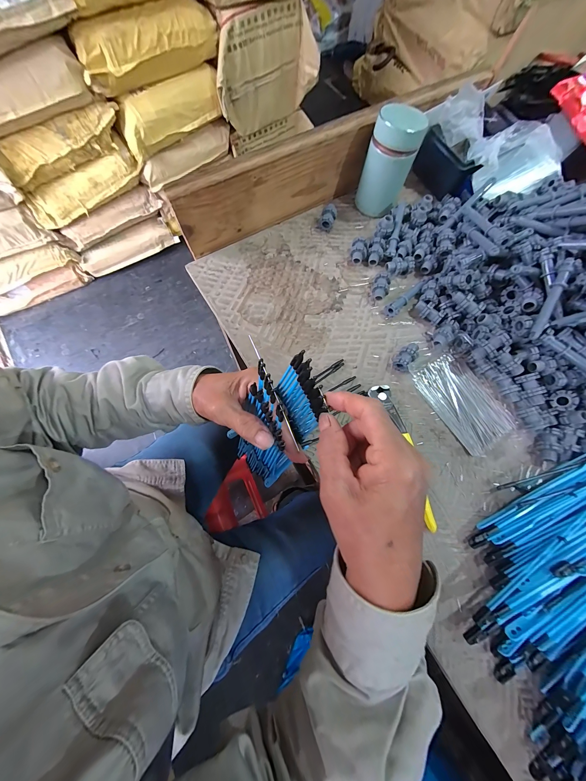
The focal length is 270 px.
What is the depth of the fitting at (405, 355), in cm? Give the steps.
Opposite edges: (415, 343), (396, 369)
Actual size ≈ 4.3 cm
Size in pixels = √((415 − 396)² + (369 − 343)²) = 32 px
Distance from the camera = focal length × actual size ÷ size in pixels = 270 × 4.3 ÷ 32 = 36.3 cm
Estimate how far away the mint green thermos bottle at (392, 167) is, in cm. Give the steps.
Opposite edges: (408, 105), (371, 217)
Actual size ≈ 17.1 cm
Size in pixels = √((408 − 371)² + (217 − 105)²) = 118 px
Distance from the camera = focal length × actual size ÷ size in pixels = 270 × 17.1 ÷ 118 = 39.1 cm
